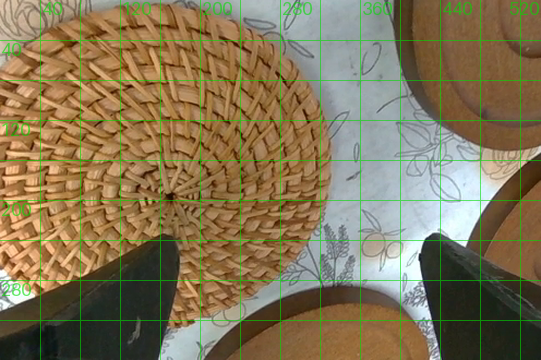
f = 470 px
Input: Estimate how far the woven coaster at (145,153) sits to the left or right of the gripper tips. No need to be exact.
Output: left: 4 cm
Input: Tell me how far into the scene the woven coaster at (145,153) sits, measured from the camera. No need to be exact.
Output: about 14 cm
